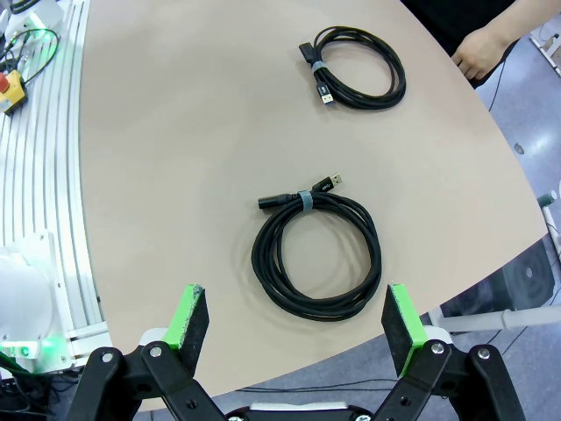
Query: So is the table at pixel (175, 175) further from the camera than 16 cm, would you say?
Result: yes
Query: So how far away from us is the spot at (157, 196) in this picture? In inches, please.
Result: 13.5
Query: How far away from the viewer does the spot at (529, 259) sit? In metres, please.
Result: 0.833
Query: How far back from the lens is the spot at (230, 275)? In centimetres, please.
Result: 32.0
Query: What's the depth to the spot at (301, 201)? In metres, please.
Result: 0.330
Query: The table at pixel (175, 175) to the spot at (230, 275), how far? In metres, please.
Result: 0.133
